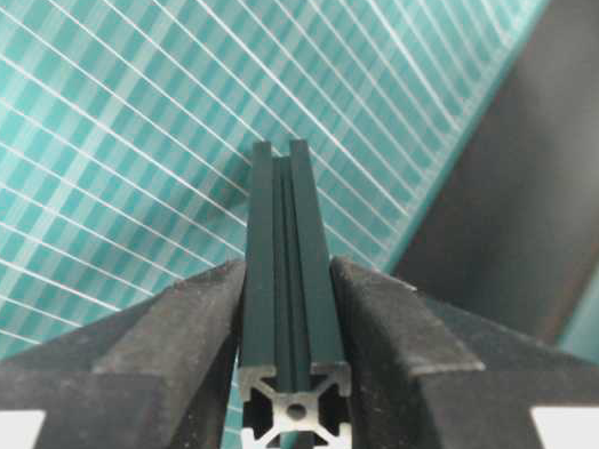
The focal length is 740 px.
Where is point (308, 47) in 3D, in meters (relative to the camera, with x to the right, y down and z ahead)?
(0.003, -0.061, 0.260)

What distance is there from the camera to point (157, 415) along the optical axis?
8.2cm

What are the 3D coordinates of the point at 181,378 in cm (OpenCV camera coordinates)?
(-1.5, 2.0, 9.3)

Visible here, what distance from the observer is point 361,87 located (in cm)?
28.9

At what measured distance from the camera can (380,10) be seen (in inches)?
10.89

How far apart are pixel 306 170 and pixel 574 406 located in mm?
131

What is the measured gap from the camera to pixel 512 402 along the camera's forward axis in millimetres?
80

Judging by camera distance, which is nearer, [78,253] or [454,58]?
[78,253]

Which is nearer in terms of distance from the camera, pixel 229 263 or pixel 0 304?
pixel 229 263

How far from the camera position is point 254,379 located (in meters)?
0.120

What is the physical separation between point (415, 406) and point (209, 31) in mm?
168

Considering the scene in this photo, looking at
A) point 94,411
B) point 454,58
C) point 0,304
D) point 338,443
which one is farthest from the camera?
point 454,58

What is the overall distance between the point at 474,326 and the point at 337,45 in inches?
7.17

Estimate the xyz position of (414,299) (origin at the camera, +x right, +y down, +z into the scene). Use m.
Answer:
(0.018, 0.012, 0.119)

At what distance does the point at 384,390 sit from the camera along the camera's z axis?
10.3 cm

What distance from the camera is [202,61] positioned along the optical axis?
230 mm

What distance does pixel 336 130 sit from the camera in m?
0.289

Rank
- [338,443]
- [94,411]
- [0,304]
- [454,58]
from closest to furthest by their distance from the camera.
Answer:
[94,411] → [338,443] → [0,304] → [454,58]

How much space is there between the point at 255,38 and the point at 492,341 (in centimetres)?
16.6

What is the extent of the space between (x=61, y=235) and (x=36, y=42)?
5.7cm

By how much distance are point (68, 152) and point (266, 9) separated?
79mm

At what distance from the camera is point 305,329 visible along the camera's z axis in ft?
0.435

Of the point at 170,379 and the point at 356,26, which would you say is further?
the point at 356,26
